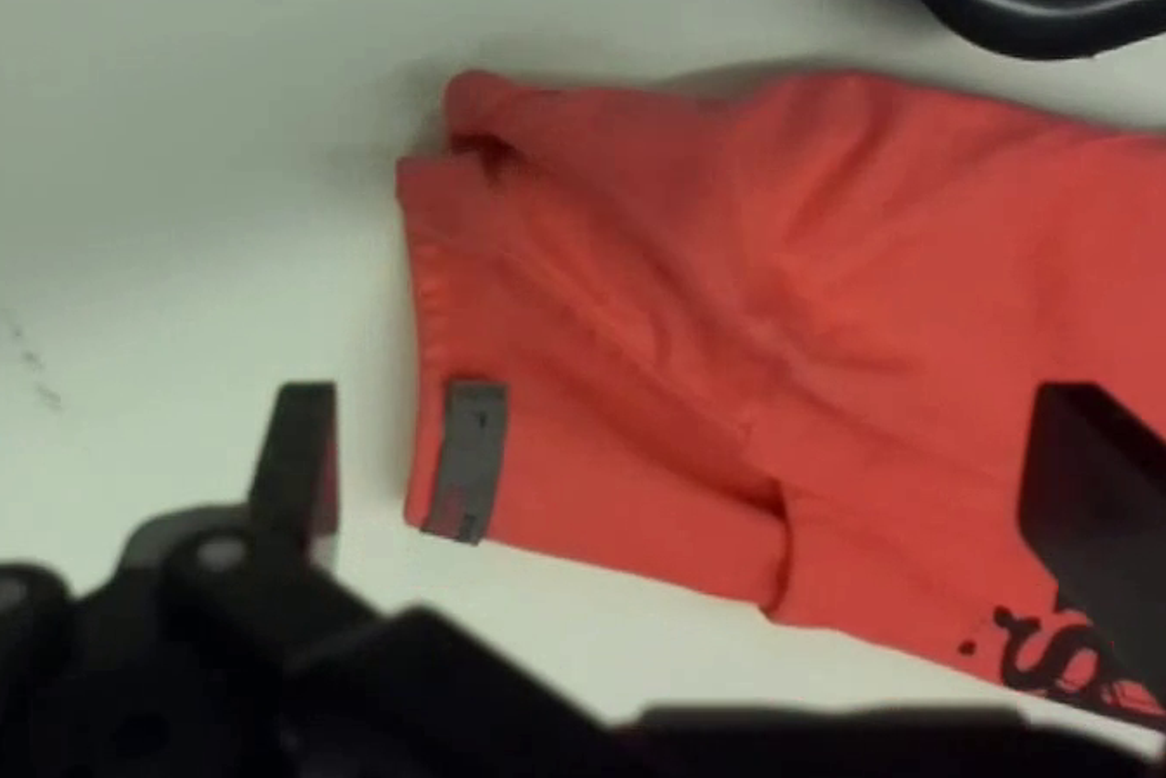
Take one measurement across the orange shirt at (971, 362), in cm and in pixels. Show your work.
True span ≈ 13.2 cm
Edge pixels: (959, 92), (986, 681)
Span in pixels = √((986 − 959)² + (681 − 92)²) = 590 px
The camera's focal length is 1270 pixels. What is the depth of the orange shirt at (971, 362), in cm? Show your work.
Depth = focal length × true span ÷ span in pixels = 1270 × 13.2 ÷ 590 = 28.4 cm
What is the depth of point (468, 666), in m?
0.09
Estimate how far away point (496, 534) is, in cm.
27.0
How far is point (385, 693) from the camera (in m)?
0.09
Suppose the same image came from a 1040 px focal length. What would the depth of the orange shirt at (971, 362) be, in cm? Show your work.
Depth = focal length × true span ÷ span in pixels = 1040 × 13.2 ÷ 590 = 23.3 cm
